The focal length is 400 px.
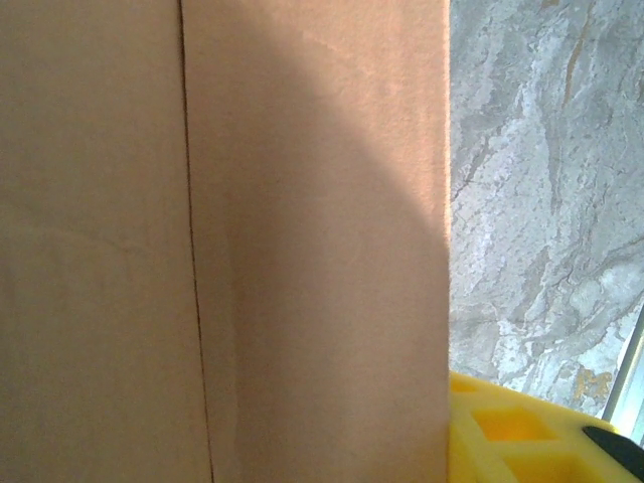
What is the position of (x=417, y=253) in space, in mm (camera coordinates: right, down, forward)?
(14, 2, 63)

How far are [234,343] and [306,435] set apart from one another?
0.02 m

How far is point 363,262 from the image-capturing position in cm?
6.2

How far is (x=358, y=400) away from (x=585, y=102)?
6.69 inches

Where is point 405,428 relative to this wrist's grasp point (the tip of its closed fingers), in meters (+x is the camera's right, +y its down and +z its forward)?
(0.012, -0.004, -0.027)

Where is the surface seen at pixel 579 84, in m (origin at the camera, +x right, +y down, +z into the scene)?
(0.107, -0.067, 0.166)

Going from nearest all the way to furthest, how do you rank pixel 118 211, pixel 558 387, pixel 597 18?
pixel 118 211 → pixel 597 18 → pixel 558 387

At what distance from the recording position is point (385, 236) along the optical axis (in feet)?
0.20

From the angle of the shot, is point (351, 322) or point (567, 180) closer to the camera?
point (351, 322)

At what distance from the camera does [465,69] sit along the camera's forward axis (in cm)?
16.6

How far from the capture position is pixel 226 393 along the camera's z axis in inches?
2.46

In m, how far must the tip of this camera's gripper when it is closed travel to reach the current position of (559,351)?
0.14

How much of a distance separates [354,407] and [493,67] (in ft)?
0.52

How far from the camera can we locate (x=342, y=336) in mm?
64

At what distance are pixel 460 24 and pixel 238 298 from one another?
0.16m

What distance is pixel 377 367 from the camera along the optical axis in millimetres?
65

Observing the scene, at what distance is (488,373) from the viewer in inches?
7.21

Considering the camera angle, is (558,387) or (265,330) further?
(558,387)

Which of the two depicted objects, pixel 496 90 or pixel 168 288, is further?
pixel 496 90

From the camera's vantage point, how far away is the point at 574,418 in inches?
2.57

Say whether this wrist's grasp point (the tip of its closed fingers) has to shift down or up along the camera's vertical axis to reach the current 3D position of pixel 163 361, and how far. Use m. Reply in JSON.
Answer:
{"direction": "up", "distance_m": 0.017}

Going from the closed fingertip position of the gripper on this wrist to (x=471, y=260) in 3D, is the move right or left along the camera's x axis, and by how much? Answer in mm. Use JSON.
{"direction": "right", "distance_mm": 63}

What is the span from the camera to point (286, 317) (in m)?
0.06

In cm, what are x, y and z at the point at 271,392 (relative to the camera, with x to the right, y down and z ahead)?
(-0.9, 2.4, 6.3)

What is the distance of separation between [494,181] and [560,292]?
6.0 centimetres

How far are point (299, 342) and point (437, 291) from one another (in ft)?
0.08

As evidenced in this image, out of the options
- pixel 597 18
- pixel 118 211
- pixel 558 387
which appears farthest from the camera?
pixel 558 387
